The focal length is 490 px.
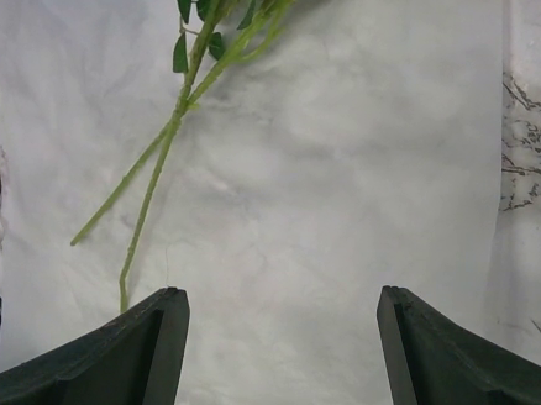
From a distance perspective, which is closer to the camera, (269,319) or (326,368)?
(326,368)

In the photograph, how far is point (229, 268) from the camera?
34.6 centimetres

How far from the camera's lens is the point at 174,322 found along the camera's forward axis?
0.444ft

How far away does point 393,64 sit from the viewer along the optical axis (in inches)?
9.51

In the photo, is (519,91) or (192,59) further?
(192,59)

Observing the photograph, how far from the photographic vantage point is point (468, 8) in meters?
0.21

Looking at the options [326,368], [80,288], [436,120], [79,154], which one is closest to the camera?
[436,120]

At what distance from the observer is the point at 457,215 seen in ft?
0.75

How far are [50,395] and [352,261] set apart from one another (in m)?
0.22

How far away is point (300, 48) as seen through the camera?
279mm

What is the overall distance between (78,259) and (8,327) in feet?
0.87

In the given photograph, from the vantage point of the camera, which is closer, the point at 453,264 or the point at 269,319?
the point at 453,264

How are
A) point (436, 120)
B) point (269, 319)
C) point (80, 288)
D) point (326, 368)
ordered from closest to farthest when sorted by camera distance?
point (436, 120)
point (326, 368)
point (269, 319)
point (80, 288)

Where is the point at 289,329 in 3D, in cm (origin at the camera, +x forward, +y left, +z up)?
(31.4, -1.3, -8.3)

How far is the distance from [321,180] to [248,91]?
0.08 m

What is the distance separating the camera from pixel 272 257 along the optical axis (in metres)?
0.32

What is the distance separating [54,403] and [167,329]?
56 millimetres

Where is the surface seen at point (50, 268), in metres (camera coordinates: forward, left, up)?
(0.557, 0.248, -0.075)

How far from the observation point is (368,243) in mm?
264

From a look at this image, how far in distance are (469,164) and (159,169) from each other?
0.764 ft

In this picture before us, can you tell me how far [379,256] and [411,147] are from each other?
61mm

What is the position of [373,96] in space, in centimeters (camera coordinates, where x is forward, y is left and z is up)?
(25.1, -5.4, 5.4)

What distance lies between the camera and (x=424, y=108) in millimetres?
233
